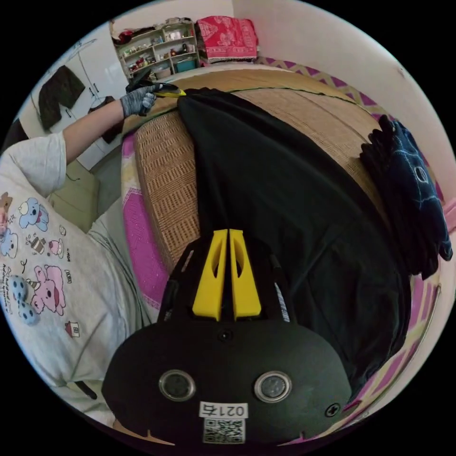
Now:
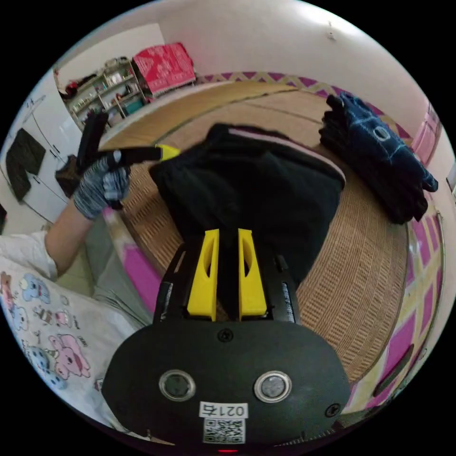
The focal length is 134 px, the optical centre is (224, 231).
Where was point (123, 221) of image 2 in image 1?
[137, 166]
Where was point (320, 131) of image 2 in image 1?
[362, 146]
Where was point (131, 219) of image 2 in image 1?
[145, 166]
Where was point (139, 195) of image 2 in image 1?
[160, 146]
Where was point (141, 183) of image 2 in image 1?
[167, 135]
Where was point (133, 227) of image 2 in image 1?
[144, 174]
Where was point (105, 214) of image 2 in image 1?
[124, 155]
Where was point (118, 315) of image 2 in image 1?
[104, 255]
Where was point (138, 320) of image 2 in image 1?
[122, 266]
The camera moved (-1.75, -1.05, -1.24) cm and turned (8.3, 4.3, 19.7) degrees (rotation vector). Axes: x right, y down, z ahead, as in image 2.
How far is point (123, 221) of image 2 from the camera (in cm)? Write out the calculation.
Match in image 1: (137, 166)
Lens distortion: too large to triangulate
Estimated depth ~ 26.7 cm
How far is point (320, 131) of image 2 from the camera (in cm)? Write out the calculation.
Match in image 1: (362, 146)
Lens distortion: too large to triangulate
Estimated depth ~ 27.4 cm
